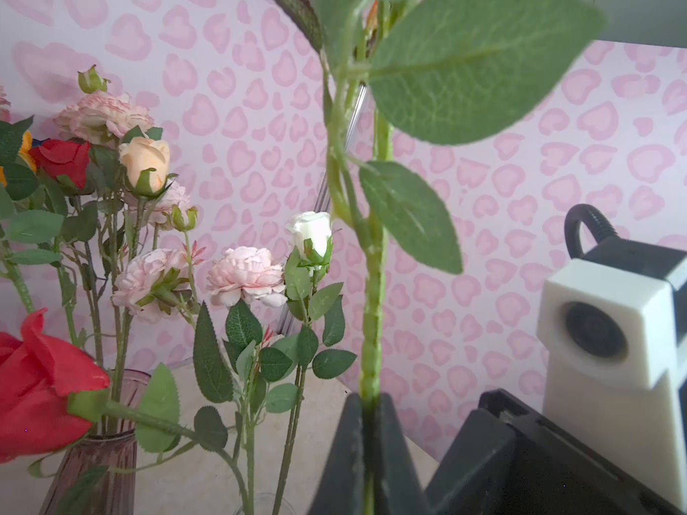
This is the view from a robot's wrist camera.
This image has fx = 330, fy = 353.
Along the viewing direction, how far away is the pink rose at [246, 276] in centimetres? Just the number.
30.4
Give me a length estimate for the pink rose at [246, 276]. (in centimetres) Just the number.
6.8
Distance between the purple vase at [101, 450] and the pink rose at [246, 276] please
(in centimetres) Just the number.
22.8
